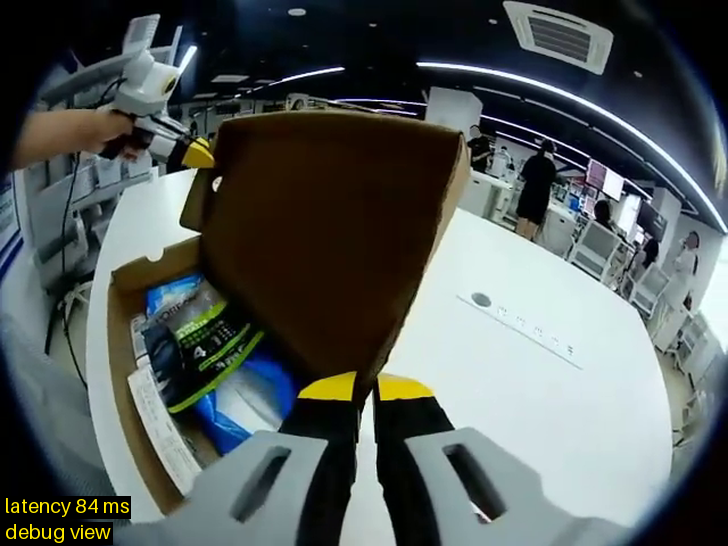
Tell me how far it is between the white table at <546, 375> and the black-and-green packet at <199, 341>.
Around 444 mm
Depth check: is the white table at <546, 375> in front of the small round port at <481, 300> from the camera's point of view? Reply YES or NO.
YES
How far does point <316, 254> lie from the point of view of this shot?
Around 150 mm
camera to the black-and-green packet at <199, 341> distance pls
Around 182 mm
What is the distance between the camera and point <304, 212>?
Around 157 mm
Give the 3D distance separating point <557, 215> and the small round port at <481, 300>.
Around 2648 mm
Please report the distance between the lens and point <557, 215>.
Around 2022 mm
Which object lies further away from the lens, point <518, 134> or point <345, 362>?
Point <518, 134>
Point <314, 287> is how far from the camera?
Around 151 mm
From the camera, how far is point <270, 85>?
Around 4738 mm
